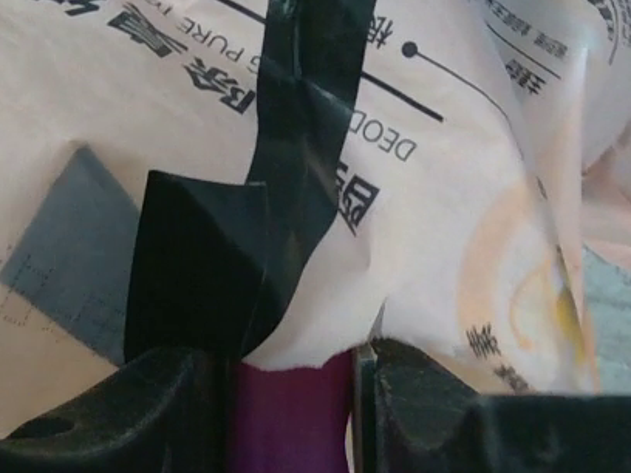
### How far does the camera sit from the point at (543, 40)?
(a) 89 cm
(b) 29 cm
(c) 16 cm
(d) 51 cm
(c) 16 cm

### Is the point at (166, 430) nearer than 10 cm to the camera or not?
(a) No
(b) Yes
(b) Yes

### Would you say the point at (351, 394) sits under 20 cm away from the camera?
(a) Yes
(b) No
(a) Yes

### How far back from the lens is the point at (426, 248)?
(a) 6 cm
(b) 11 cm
(b) 11 cm

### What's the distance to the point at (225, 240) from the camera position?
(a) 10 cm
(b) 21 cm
(a) 10 cm

